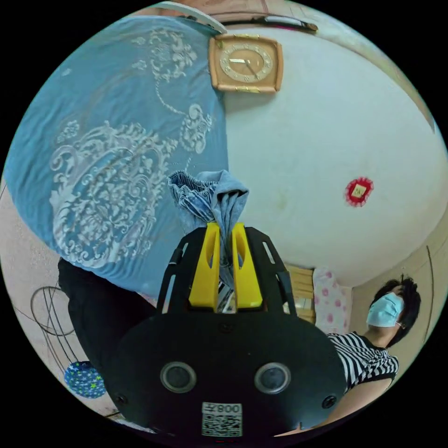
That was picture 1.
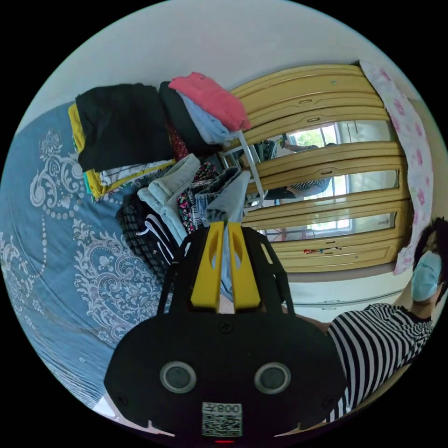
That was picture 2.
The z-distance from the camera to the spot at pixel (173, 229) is 369 mm.
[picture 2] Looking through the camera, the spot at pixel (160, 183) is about 337 mm away.
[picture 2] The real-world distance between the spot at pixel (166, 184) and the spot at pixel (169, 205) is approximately 74 mm.
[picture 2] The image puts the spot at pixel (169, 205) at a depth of 336 mm.
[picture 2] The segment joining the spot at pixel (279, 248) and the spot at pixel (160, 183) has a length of 1540 mm.
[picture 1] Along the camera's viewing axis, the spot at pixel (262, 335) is 43 mm out.
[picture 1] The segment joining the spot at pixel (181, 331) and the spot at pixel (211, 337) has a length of 13 mm.
